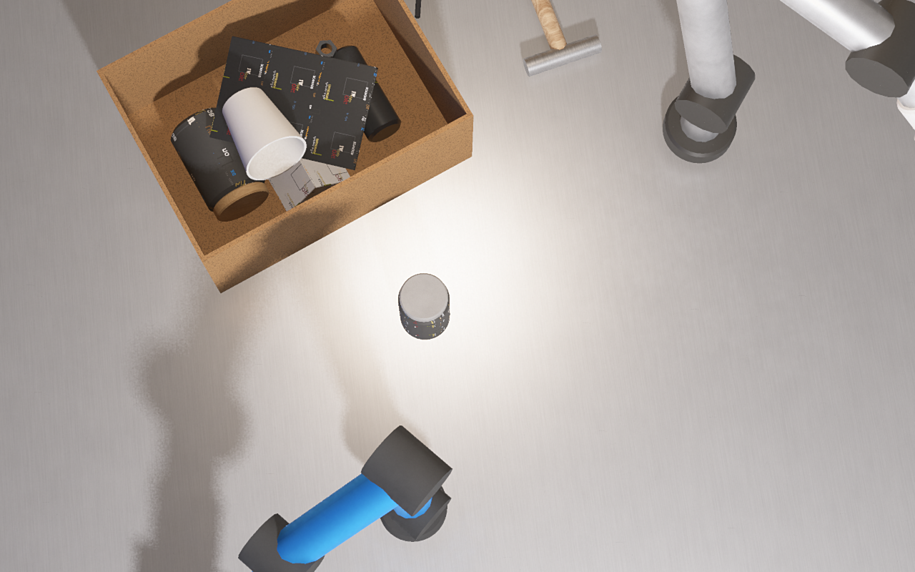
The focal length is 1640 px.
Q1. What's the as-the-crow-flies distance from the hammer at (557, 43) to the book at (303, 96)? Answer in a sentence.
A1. The direct distance between the hammer at (557, 43) and the book at (303, 96) works out to 0.38 m.

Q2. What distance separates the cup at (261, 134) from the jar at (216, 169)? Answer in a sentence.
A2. In the real scene, the cup at (261, 134) and the jar at (216, 169) are separated by 0.13 m, point to point.

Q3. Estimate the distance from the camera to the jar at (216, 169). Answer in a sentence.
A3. The jar at (216, 169) is at a depth of 2.21 m.

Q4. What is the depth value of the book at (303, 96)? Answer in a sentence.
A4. The book at (303, 96) sits 2.19 m from the camera.

